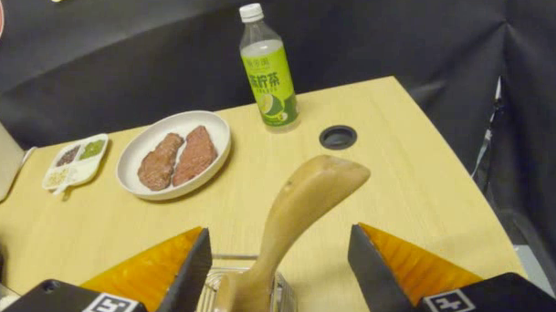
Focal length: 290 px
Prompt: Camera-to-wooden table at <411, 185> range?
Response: 29.5 cm.

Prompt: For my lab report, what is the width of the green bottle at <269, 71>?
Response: 6.1 cm.

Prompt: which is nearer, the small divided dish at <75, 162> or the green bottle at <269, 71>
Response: The green bottle.

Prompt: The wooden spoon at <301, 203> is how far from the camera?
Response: 11.9 cm.

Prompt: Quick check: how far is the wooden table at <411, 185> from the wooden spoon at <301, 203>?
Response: 23.3 cm.

